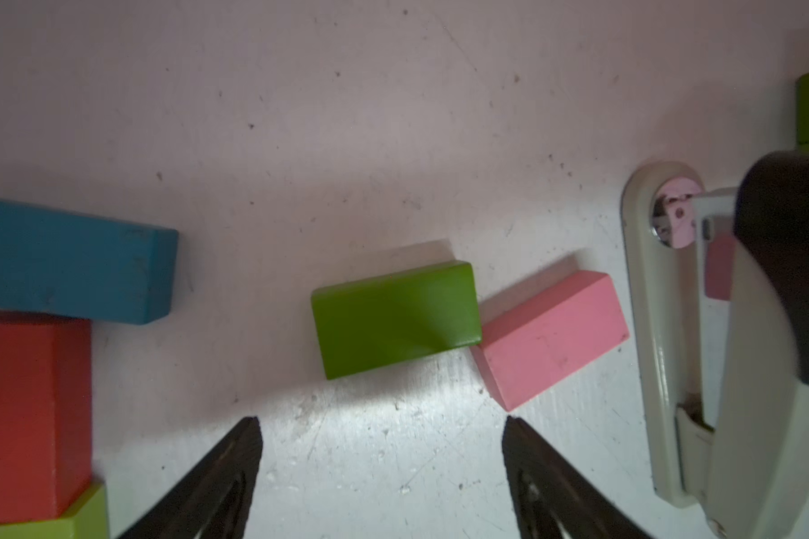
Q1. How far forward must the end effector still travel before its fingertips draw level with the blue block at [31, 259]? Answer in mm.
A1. about 20 millimeters

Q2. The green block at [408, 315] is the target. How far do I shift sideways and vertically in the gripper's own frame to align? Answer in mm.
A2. right 11 millimeters / up 25 millimeters

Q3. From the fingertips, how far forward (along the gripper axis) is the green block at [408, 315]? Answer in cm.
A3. about 2.5 centimeters

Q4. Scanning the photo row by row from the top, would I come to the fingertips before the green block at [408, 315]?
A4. no

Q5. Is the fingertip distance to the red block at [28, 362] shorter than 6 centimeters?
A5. no

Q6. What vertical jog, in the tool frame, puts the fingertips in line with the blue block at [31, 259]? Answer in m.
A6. up 0.048 meters

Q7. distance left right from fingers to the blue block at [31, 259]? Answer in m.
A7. left 0.105 meters

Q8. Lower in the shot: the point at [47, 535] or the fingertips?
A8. the point at [47, 535]

